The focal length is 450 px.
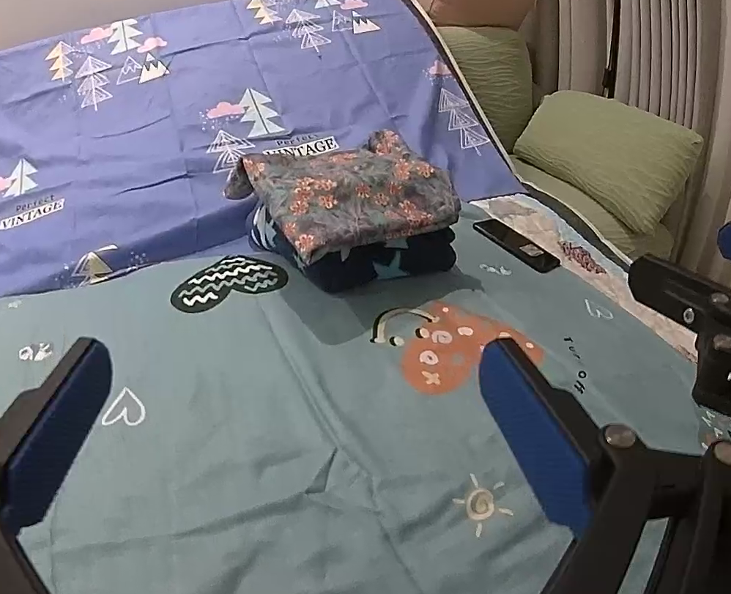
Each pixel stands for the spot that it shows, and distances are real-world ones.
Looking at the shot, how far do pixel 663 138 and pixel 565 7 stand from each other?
2.046 ft

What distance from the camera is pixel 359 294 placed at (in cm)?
50.7

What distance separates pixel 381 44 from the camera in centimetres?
107.3

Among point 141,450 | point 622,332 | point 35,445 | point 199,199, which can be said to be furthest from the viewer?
point 199,199

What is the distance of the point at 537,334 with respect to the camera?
18.69 inches

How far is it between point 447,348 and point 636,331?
0.982 feet

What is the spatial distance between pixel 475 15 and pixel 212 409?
4.391ft

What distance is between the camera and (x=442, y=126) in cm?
103.6

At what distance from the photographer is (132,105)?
87.0 cm

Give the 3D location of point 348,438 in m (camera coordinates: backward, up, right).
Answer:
(-0.343, -0.111, -0.011)

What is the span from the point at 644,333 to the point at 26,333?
778 mm

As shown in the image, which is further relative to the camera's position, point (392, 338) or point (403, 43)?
point (403, 43)

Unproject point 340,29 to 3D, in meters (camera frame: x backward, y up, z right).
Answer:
(-1.060, 0.712, -0.049)

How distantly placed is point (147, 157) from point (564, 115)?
43.31 inches

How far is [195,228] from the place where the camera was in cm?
71.6

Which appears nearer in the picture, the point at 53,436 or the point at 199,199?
the point at 53,436

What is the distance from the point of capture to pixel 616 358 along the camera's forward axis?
46.2 centimetres

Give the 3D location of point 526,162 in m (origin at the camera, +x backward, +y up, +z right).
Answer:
(-1.230, 0.374, 0.485)

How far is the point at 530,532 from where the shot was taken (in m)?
0.267

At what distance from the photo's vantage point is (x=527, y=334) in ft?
1.547

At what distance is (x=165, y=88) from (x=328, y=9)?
525mm

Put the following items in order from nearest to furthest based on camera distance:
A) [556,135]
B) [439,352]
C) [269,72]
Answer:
[439,352] < [269,72] < [556,135]
